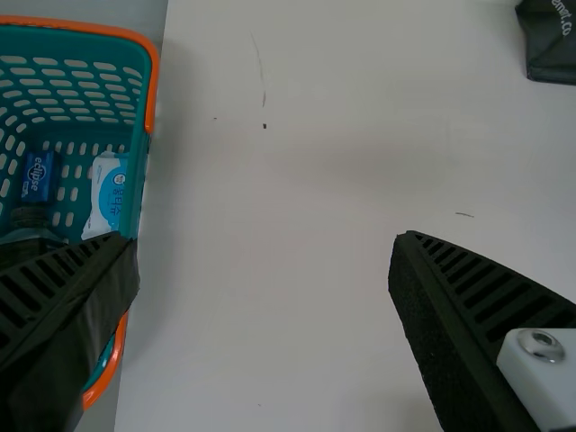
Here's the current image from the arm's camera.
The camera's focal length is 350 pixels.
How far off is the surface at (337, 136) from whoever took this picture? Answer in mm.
423
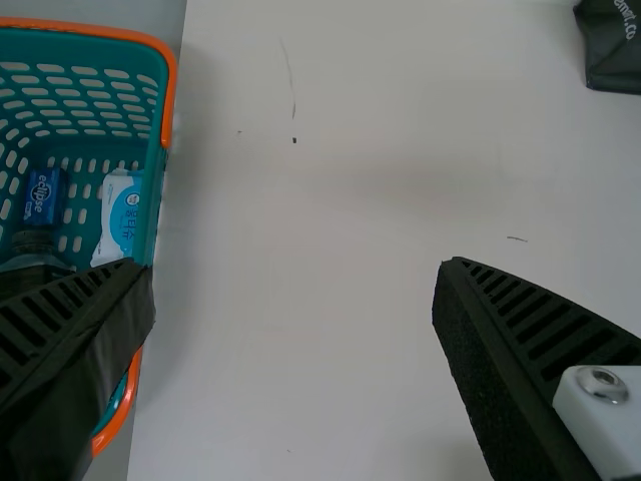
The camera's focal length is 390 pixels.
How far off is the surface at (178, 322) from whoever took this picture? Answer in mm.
355
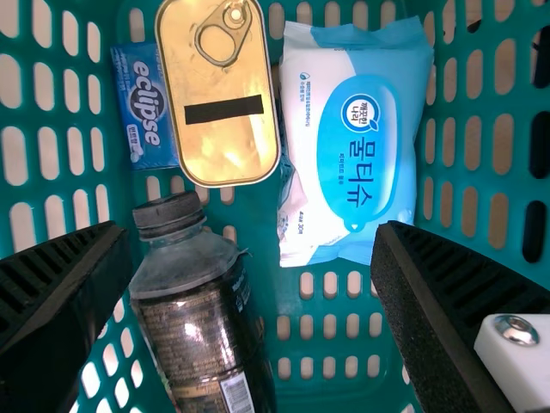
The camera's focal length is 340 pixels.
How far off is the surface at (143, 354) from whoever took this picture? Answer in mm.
252
